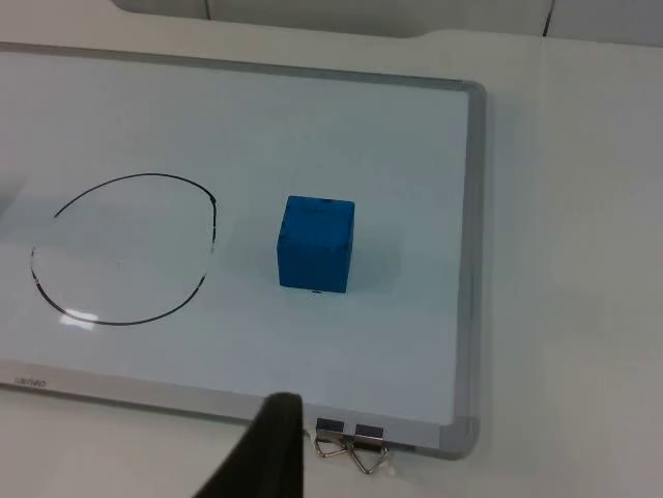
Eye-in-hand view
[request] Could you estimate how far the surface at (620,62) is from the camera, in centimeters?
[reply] I'd say 66.0 centimeters.
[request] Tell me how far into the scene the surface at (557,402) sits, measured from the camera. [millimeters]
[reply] It's roughly 416 millimeters from the lens.
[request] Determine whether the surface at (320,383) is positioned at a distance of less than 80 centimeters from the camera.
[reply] yes
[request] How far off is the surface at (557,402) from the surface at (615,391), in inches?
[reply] ~1.6 inches
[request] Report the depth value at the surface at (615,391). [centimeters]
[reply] Depth: 42.0 centimeters.
